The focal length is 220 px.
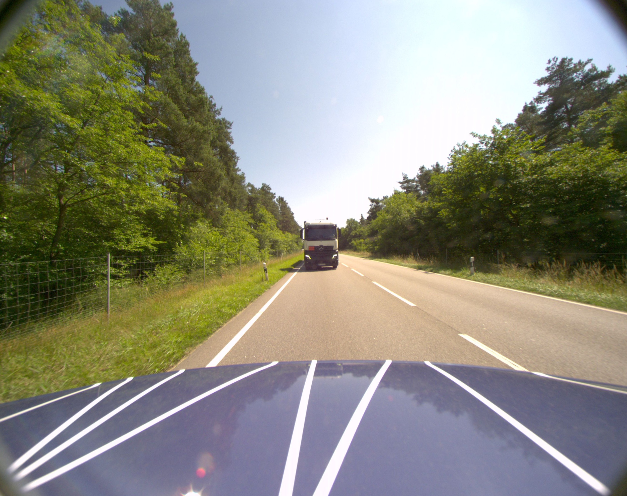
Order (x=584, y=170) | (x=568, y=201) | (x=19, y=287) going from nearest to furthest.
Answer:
1. (x=19, y=287)
2. (x=584, y=170)
3. (x=568, y=201)

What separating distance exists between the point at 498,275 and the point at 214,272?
1637cm

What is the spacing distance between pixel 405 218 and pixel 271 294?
2434cm

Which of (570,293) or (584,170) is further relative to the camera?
(584,170)

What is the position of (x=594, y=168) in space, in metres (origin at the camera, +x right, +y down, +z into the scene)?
(13.88, -4.06, 10.91)

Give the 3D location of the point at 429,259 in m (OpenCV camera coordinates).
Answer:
(12.57, 0.98, 24.19)

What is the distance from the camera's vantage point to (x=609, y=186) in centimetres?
1005

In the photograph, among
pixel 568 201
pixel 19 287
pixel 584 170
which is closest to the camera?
pixel 19 287

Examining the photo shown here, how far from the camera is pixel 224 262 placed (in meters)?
16.3

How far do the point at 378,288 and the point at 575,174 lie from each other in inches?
450

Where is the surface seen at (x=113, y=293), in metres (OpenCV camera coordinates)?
(-7.38, 1.57, 8.07)

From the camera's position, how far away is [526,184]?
12.9m

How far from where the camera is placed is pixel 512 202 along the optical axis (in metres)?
15.2

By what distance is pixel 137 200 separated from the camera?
23.0 feet

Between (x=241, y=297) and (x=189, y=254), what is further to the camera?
(x=189, y=254)

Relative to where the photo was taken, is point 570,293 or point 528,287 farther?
point 528,287

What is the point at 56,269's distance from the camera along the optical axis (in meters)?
7.34

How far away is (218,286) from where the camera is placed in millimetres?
9681

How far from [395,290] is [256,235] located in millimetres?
32938

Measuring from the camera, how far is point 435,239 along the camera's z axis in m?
23.5

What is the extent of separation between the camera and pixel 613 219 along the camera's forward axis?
9.67 m

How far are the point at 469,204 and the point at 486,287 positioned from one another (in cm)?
1112

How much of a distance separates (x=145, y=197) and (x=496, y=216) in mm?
25608
